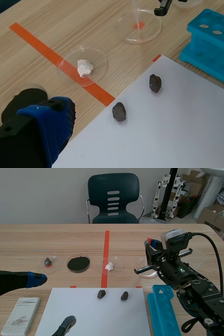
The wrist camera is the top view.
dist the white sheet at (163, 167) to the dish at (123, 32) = 0.273 m
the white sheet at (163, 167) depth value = 0.287 m
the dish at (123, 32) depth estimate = 0.456 m
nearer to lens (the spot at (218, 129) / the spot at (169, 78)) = the spot at (218, 129)
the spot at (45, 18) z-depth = 0.532 m
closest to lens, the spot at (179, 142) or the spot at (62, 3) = the spot at (179, 142)
